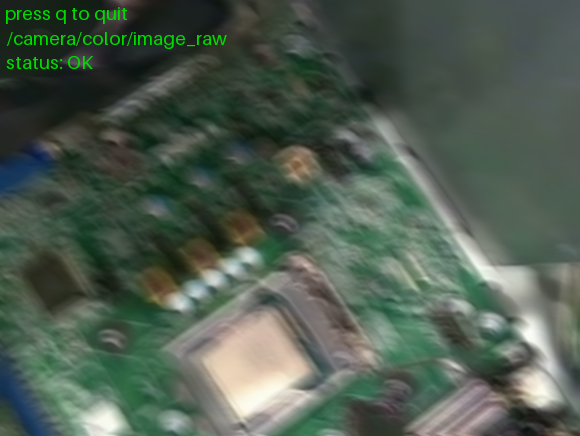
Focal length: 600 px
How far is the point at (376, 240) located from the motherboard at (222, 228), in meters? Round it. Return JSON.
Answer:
{"answer_m": 0.06}
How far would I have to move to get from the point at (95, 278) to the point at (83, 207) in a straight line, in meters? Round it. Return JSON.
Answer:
{"answer_m": 0.03}
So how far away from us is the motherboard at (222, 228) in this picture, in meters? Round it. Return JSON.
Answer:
{"answer_m": 0.23}
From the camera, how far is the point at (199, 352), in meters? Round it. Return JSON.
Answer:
{"answer_m": 0.22}
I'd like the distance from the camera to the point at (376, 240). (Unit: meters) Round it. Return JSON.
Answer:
{"answer_m": 0.23}
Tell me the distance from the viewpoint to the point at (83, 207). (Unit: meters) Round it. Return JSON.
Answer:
{"answer_m": 0.23}
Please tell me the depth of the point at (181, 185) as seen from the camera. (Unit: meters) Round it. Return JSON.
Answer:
{"answer_m": 0.23}
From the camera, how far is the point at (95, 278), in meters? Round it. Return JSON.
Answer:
{"answer_m": 0.22}
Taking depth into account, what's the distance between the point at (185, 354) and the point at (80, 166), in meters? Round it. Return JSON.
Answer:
{"answer_m": 0.08}
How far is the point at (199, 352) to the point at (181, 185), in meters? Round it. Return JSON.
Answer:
{"answer_m": 0.06}
